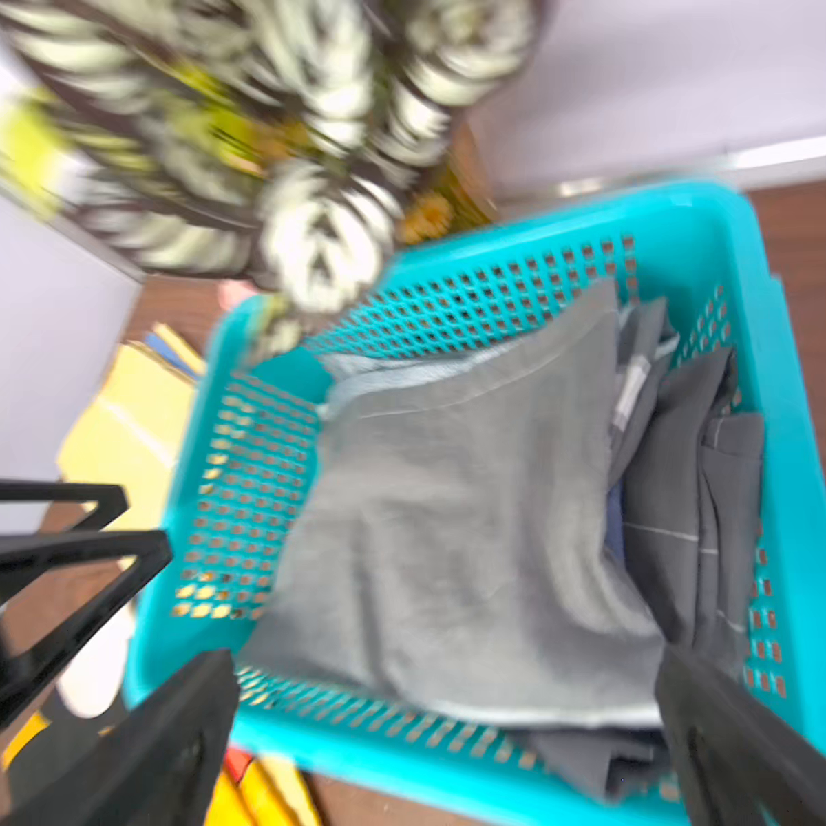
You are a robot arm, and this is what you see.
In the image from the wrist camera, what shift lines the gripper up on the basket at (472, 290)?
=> right by 1.3 inches, then up by 0.9 inches
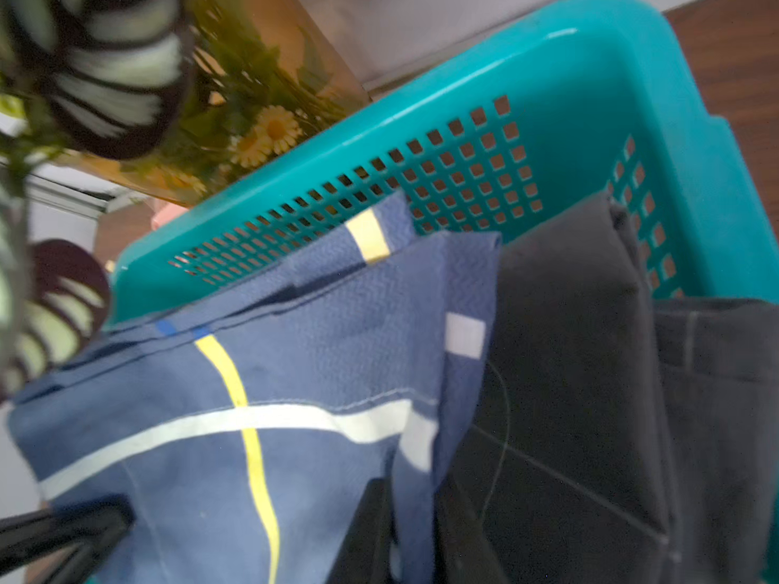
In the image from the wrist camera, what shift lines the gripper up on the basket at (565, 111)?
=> right by 2.7 inches, then up by 3.4 inches
